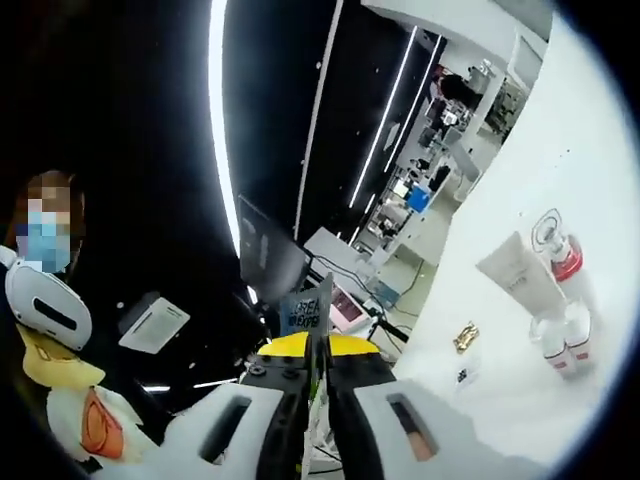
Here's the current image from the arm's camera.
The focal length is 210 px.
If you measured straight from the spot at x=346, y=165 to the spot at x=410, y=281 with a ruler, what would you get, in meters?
2.85
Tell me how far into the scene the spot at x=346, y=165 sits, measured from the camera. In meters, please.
4.56
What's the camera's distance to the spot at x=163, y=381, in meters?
2.98
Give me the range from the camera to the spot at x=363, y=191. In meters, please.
5.89
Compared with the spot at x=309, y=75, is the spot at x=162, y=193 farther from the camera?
no
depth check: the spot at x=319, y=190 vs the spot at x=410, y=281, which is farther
spot at x=319, y=190
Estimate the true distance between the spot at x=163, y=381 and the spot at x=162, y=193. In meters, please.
4.28
